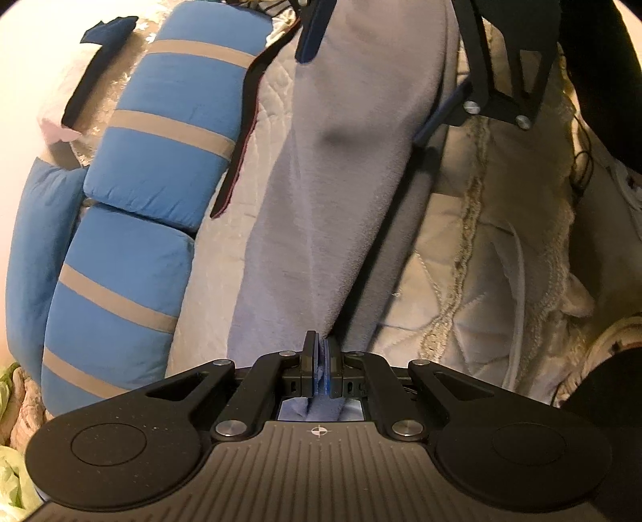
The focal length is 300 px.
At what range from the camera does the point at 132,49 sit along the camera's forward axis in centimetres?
52.8

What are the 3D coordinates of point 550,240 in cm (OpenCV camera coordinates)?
(16.2, -2.0, 15.9)

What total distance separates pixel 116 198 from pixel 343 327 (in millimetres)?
608

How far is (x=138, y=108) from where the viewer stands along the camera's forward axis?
0.503 m

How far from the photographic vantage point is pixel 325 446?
56 millimetres

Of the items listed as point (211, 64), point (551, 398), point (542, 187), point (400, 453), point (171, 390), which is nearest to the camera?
point (400, 453)

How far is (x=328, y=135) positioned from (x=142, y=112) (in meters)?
0.552

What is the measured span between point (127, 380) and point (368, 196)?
2.100 ft

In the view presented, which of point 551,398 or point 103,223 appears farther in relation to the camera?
point 103,223

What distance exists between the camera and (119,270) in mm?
532

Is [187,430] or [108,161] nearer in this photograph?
[187,430]

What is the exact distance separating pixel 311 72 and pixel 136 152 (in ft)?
1.542

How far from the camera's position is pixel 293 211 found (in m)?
0.236

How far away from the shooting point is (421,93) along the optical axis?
171 mm

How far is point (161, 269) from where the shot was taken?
0.559 meters

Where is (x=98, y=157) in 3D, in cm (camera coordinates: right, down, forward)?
(-50.0, -25.7, 50.6)

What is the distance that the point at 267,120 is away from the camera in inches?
19.40

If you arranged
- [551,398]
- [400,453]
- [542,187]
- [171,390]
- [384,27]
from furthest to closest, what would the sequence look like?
1. [551,398]
2. [384,27]
3. [542,187]
4. [171,390]
5. [400,453]

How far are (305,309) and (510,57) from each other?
7.37 inches

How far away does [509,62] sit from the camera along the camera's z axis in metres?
0.087

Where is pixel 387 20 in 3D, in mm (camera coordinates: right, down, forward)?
(68, -245, 210)

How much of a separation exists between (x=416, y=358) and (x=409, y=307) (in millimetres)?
30

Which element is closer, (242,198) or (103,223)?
(242,198)
